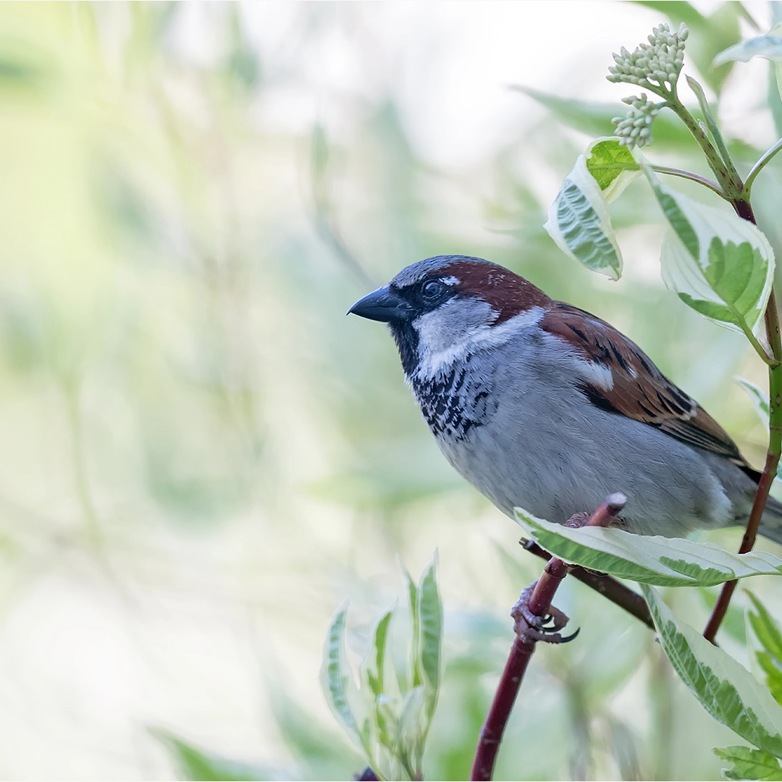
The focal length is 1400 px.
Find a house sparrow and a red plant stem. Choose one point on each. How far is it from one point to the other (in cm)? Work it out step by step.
House sparrow: at (568, 410), depth ~ 37.9 cm
Red plant stem: at (771, 449), depth ~ 27.9 cm
Difference in the image plane ~ 2.9 cm
Depth difference = 37.9 - 27.9 = 10.0 cm
Straight-line distance = sqrt(difference in the image plane**2 + depth difference**2) = sqrt(2.9**2 + 10.0**2) = 10.4 cm
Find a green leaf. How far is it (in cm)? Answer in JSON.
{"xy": [653, 555], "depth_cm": 27.2}
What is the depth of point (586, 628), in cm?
44.5
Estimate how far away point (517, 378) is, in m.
0.38
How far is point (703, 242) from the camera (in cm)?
26.3
